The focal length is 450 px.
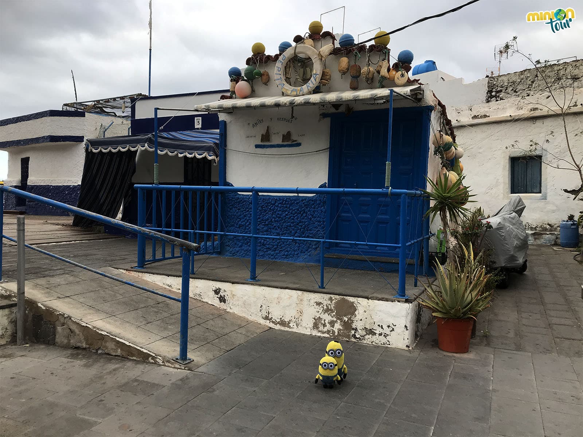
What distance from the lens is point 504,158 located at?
12086mm

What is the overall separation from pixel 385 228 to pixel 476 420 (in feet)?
12.5

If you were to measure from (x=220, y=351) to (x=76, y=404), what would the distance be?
55.6 inches

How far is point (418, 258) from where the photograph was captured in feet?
18.6

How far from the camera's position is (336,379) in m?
3.61

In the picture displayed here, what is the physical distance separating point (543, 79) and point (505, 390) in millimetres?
11070

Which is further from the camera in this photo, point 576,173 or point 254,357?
point 576,173

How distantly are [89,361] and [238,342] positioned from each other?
4.63 feet

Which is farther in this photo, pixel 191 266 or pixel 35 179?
pixel 35 179

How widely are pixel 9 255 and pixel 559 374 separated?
22.4 ft

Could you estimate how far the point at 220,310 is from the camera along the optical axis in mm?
5406

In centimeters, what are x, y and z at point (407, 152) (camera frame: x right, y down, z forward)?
(172, -97, 665)

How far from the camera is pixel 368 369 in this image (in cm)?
404

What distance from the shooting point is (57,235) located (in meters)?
9.59

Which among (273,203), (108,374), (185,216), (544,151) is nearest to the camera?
(108,374)

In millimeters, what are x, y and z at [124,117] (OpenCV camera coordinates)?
(-6200, -3747, 16719)

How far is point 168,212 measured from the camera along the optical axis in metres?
9.98

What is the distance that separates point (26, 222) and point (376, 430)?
1228 cm

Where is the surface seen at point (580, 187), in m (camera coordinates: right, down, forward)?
(6.38, -0.69, 9.91)

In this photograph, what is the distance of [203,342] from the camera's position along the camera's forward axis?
4.44 metres

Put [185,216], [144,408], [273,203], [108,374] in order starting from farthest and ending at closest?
1. [185,216]
2. [273,203]
3. [108,374]
4. [144,408]

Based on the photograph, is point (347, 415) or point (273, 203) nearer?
point (347, 415)

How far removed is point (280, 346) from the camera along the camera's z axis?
457 centimetres
